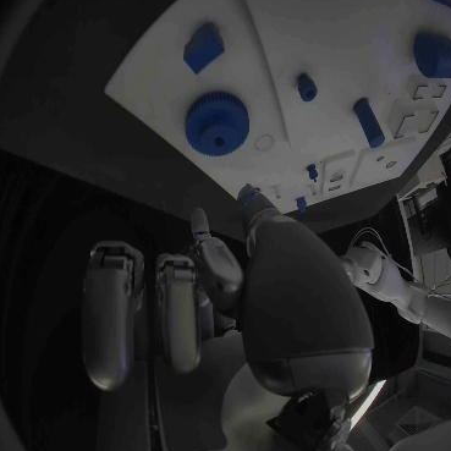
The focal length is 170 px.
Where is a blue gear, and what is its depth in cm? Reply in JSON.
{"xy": [218, 122], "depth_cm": 12.3}
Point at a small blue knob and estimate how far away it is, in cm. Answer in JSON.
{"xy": [306, 87], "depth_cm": 9.2}
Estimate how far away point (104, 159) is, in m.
0.149
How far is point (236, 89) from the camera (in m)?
0.116
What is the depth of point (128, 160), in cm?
16.5
